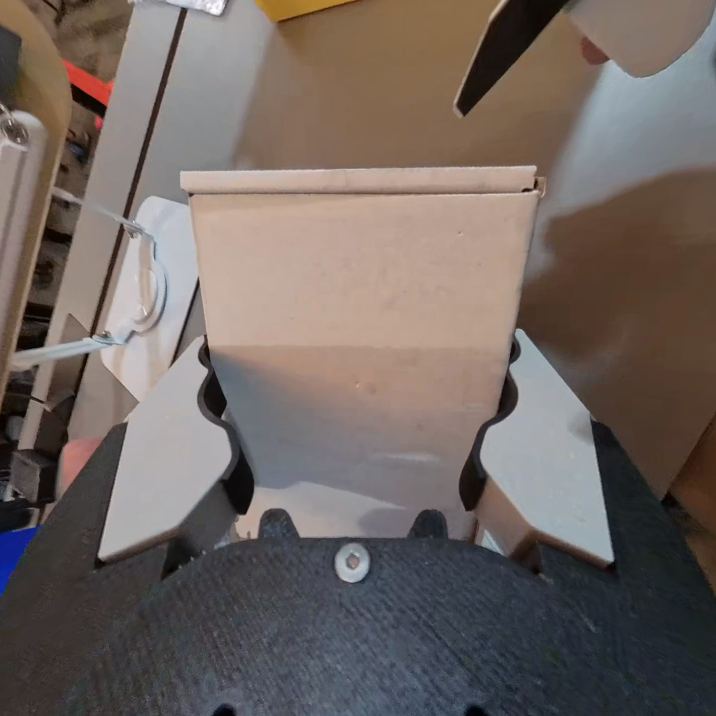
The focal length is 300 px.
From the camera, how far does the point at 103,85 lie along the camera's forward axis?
2140 millimetres

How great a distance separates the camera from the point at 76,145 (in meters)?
2.477

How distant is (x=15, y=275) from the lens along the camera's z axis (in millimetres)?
205

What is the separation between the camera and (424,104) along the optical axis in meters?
0.204

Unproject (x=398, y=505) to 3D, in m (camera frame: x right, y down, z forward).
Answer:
(0.016, 0.057, 0.116)

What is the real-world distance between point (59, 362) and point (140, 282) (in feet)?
0.930

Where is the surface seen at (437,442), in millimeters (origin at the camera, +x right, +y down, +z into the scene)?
(28, 30, 105)

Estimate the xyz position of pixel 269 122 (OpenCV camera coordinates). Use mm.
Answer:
(-83, -219, 280)

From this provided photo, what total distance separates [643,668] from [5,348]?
1.130 feet

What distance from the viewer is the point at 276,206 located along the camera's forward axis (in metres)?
0.090

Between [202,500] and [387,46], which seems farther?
[387,46]

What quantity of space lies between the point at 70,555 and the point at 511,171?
12.5cm

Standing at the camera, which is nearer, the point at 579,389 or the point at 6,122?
the point at 579,389

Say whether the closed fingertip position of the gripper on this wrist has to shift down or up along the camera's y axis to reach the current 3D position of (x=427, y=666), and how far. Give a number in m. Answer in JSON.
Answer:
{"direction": "down", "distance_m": 0.055}

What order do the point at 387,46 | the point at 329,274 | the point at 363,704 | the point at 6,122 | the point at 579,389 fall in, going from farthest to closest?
the point at 387,46, the point at 6,122, the point at 579,389, the point at 329,274, the point at 363,704

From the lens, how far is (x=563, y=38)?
165 millimetres

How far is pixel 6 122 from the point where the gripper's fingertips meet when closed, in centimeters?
24.0

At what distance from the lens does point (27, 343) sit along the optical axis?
5.094 ft

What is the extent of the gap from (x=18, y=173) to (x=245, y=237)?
20.8 cm

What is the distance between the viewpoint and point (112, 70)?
7.551 feet

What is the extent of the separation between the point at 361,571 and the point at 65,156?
162.14 inches

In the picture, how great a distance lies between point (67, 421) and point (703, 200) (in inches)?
27.28

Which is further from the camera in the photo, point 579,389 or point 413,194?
point 579,389

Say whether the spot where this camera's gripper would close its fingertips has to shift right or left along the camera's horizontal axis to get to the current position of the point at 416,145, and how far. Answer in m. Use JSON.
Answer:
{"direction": "right", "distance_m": 0.040}

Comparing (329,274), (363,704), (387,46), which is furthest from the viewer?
(387,46)

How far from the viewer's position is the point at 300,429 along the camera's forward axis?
4.46 inches

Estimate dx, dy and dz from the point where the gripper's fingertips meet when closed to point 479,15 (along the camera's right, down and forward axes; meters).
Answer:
(0.077, -0.201, 0.036)
